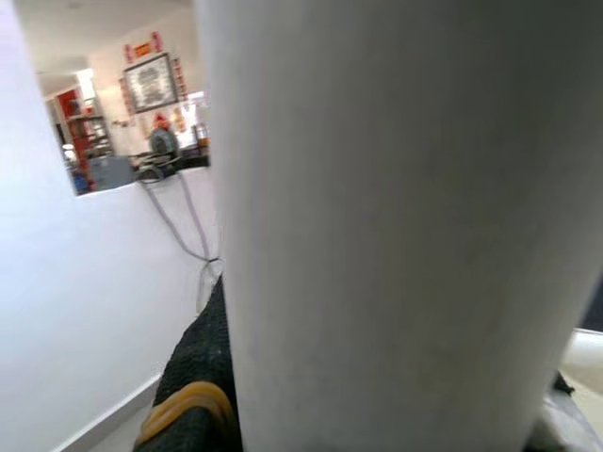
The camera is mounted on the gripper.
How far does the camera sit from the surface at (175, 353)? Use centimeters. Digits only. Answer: 7.5
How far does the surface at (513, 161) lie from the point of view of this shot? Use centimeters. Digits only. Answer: 4.7
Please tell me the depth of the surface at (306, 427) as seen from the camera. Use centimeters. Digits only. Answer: 6.4
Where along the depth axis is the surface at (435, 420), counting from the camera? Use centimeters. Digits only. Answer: 6.1
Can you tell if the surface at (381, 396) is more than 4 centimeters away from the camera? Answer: yes
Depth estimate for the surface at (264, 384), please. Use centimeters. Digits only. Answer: 6.4
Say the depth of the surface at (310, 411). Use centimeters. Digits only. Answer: 6.2
